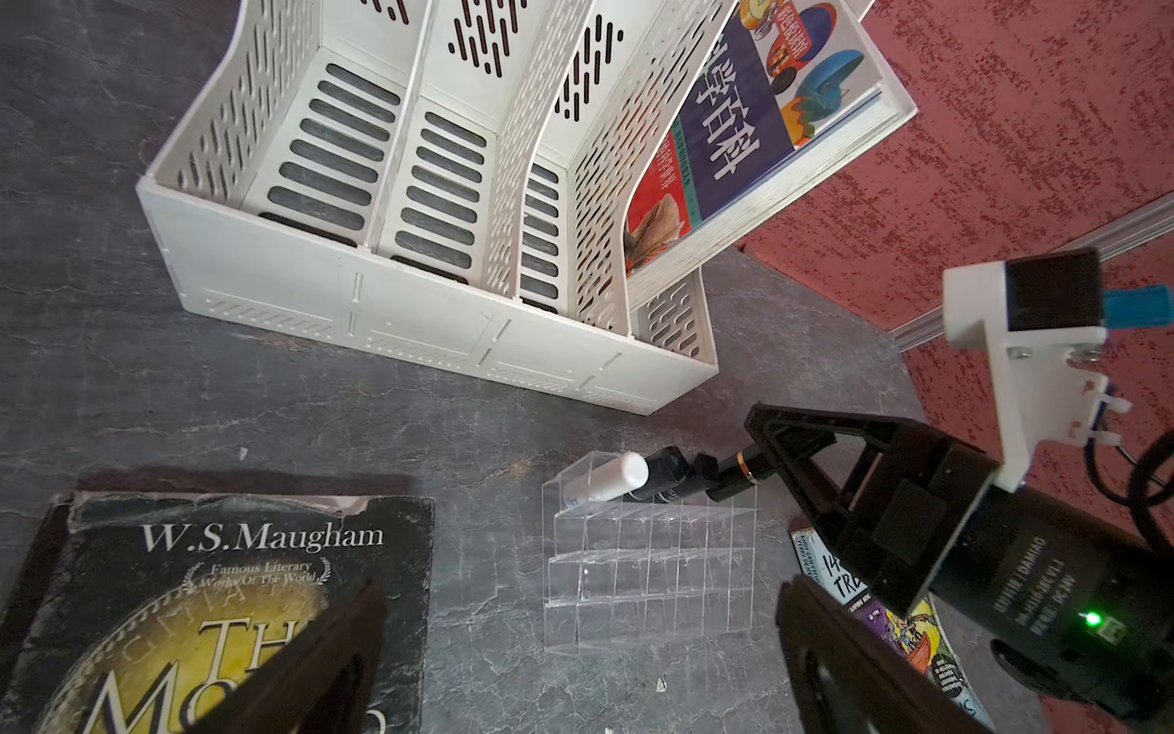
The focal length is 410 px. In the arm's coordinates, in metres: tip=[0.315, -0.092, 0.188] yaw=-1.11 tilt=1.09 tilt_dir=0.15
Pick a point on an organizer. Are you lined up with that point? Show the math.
Organizer: at (646, 569)
Where the gripper would land if it went straight down: (428, 615)
Offset right in the picture: about 0.157 m
Offset up in the picture: about 0.029 m
Picture right, in the arm's axes = (cos(yaw), sin(yaw)) = (cos(-1.11), sin(-1.11)) = (0.445, -0.896)
Picture up, in the arm's axes = (-sin(yaw), cos(yaw)) = (0.896, 0.445)
Move = offset right * picture right + offset up * picture up = 0.157 * (0.445, -0.896) + 0.029 * (0.896, 0.445) = (0.096, -0.128) m
Goal = tip + move = (0.315, -0.092) + (0.096, -0.128) = (0.411, -0.220) m
Length of the move = sqrt(0.096^2 + (-0.128)^2) = 0.160 m
Lined up (within 0.02 m)? 0.160 >= 0.02, so no
